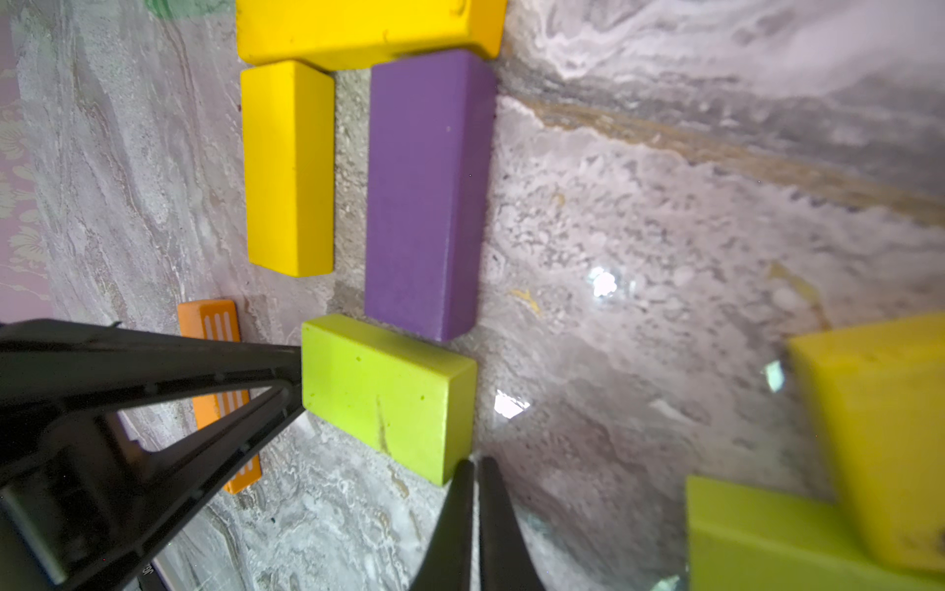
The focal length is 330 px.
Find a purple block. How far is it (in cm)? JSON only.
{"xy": [434, 91], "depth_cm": 7.3}
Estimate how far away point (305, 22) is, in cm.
9.0
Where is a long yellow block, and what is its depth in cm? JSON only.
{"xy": [287, 91], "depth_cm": 9.8}
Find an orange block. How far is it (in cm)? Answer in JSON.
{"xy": [208, 316], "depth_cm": 15.2}
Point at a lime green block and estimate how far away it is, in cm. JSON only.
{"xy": [389, 386], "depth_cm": 9.3}
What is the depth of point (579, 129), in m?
0.073
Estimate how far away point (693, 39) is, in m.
0.061
